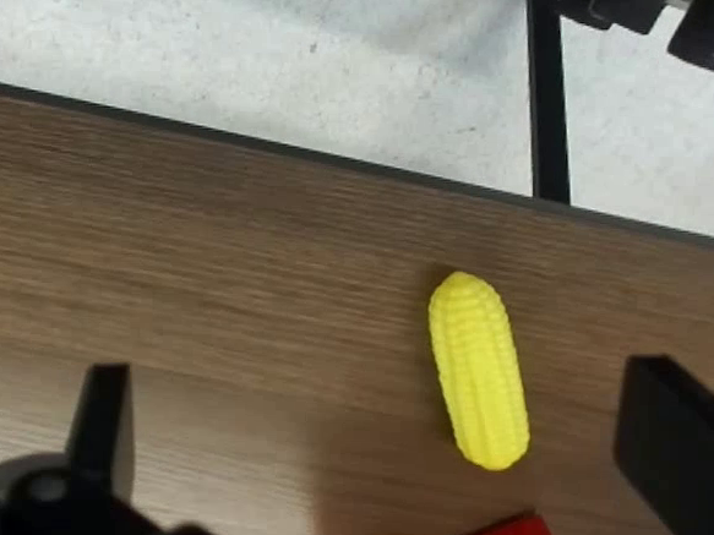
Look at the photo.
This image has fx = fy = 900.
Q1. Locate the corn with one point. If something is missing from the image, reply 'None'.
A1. (479, 370)

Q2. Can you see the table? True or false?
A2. True

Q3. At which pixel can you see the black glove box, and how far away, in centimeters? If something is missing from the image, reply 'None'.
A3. None

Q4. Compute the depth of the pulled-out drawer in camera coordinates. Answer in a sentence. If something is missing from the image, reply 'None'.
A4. None

